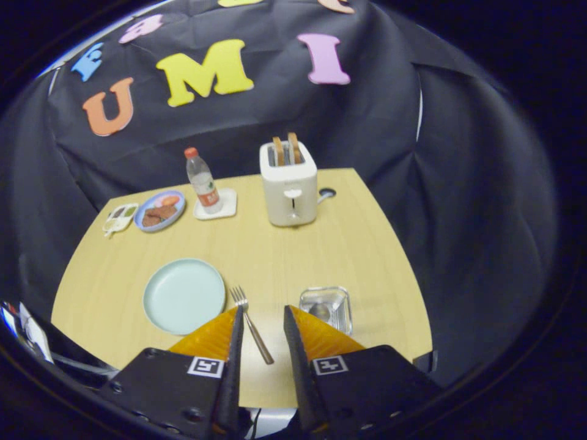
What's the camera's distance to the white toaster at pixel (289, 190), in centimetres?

42.9 centimetres.

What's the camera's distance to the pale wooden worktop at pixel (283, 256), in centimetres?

45.6 centimetres.

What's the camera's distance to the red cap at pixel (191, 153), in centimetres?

41.6 centimetres.

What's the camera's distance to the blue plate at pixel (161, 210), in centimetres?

55.3 centimetres.

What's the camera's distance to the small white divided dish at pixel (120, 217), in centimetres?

54.6 centimetres.

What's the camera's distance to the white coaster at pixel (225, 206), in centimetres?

59.2 centimetres.

